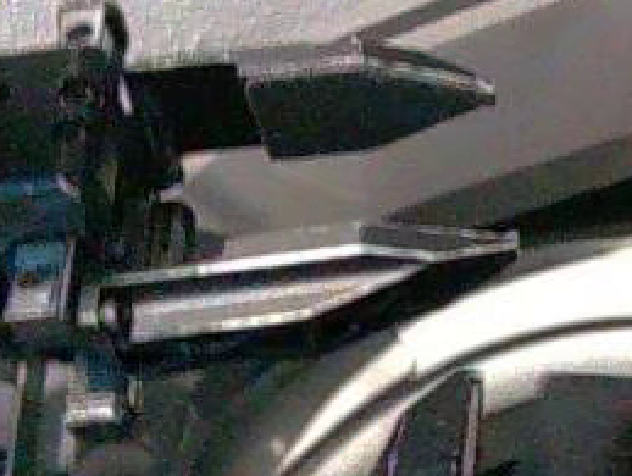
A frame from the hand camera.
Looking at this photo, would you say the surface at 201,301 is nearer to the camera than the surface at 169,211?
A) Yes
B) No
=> A)
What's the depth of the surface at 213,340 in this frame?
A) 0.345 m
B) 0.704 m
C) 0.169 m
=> C)
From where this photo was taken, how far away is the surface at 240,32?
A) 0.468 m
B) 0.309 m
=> A)
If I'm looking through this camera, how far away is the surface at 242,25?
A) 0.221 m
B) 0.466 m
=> B)
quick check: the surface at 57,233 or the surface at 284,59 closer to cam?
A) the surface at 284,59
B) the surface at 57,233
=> B)
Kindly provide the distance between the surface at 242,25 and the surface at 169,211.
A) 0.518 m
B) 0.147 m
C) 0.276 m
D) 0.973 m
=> C)
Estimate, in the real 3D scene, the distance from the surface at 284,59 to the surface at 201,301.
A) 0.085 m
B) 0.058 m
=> B)
